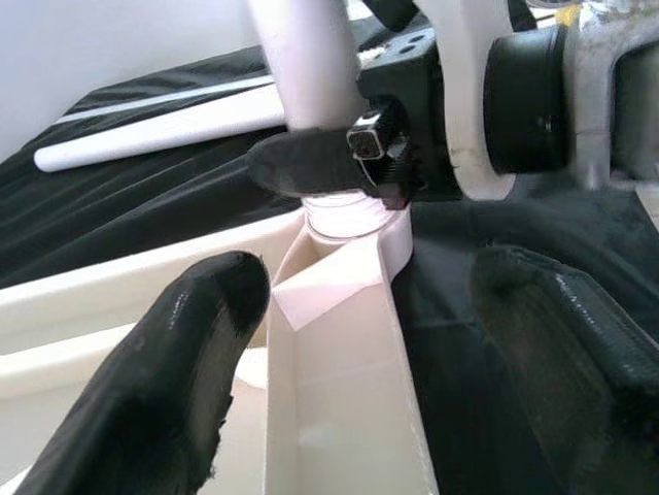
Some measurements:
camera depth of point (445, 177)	12.9 centimeters
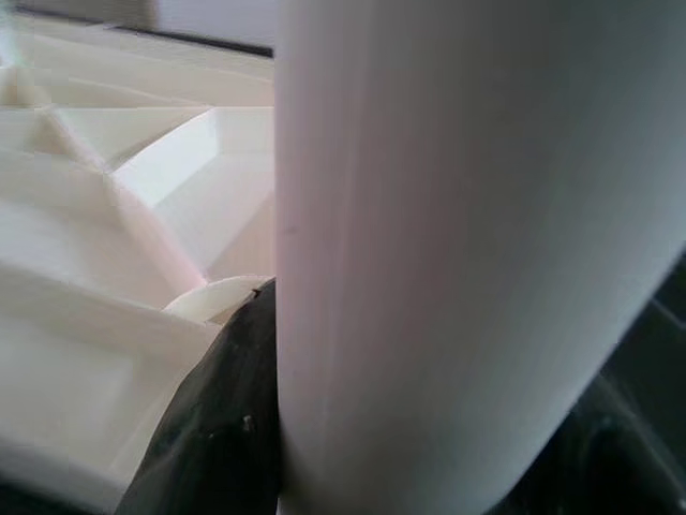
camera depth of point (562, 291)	5.3 centimeters
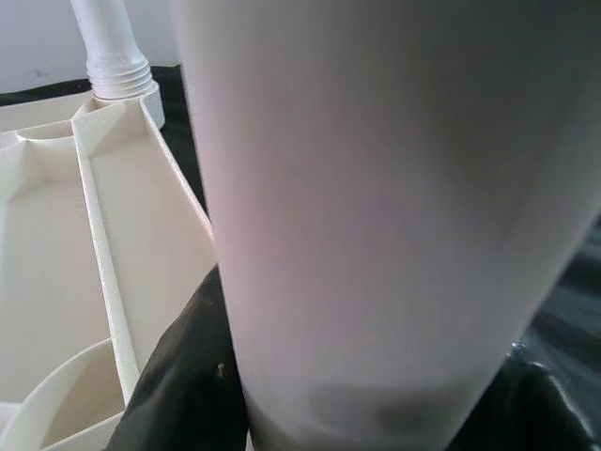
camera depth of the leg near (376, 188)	4.5 centimeters
